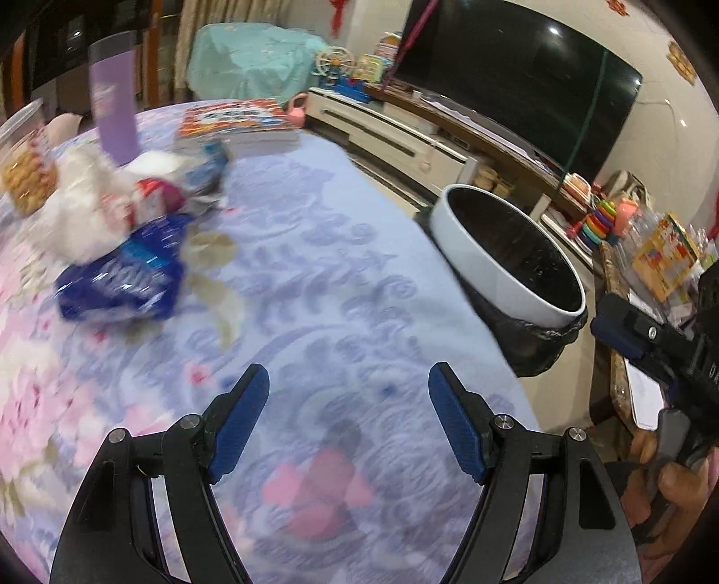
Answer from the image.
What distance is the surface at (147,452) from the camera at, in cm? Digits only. 5.6
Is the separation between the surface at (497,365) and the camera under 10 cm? No
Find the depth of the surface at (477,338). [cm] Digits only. 18.7
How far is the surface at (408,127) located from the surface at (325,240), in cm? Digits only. 126.0
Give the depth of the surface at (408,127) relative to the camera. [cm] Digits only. 115.6
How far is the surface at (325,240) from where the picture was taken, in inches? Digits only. 8.6
